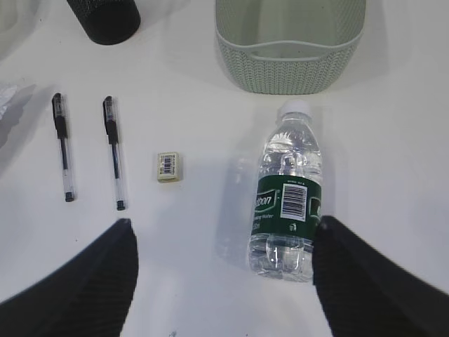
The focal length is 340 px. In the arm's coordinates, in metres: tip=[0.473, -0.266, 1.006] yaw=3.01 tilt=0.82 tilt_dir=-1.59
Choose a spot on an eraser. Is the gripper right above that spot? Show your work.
Eraser: at (168, 167)
Where the gripper would land: (247, 269)
Offset right in the image ≈ -0.082 m
Offset up in the image ≈ 0.106 m
Image right, in the arm's axes = (cos(yaw), sin(yaw)) = (cos(3.01), sin(3.01)) = (-0.991, 0.131)
Image up, in the arm's axes = (-sin(yaw), cos(yaw)) = (-0.131, -0.991)
Move = offset right · image right + offset up · image up = -0.082 · (-0.991, 0.131) + 0.106 · (-0.131, -0.991) = (0.067, -0.116) m
Target = tip + move = (0.473, -0.266) + (0.067, -0.116) = (0.540, -0.382) m
Distance to move = √(0.067² + (-0.116)²) = 0.134 m
Lined up (within 0.02 m)? 0.134 ≥ 0.02, so no
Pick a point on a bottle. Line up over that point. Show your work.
Bottle: at (289, 189)
Where the gripper would land: (247, 269)
Offset right in the image ≈ 0.041 m
Offset up in the image ≈ 0.061 m
Image right, in the arm's axes = (cos(yaw), sin(yaw)) = (cos(3.01), sin(3.01)) = (-0.991, 0.131)
Image up, in the arm's axes = (-sin(yaw), cos(yaw)) = (-0.131, -0.991)
Move = offset right · image right + offset up · image up = 0.041 · (-0.991, 0.131) + 0.061 · (-0.131, -0.991) = (-0.049, -0.055) m
Target = tip + move = (0.473, -0.266) + (-0.049, -0.055) = (0.424, -0.321) m
Distance to move = √((-0.049)² + (-0.055)²) = 0.074 m
Lined up before moving (within 0.02 m)? 0.074 ≥ 0.02, so no
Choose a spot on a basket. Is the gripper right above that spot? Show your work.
Basket: at (287, 69)
Where the gripper would land: (247, 269)
Offset right in the image ≈ 0.051 m
Offset up in the image ≈ 0.191 m
Image right, in the arm's axes = (cos(yaw), sin(yaw)) = (cos(3.01), sin(3.01)) = (-0.991, 0.131)
Image up, in the arm's axes = (-sin(yaw), cos(yaw)) = (-0.131, -0.991)
Move = offset right · image right + offset up · image up = 0.051 · (-0.991, 0.131) + 0.191 · (-0.131, -0.991) = (-0.076, -0.183) m
Target = tip + move = (0.473, -0.266) + (-0.076, -0.183) = (0.397, -0.449) m
Distance to move = √((-0.076)² + (-0.183)²) = 0.198 m
Lined up (within 0.02 m)? 0.198 ≥ 0.02, so no
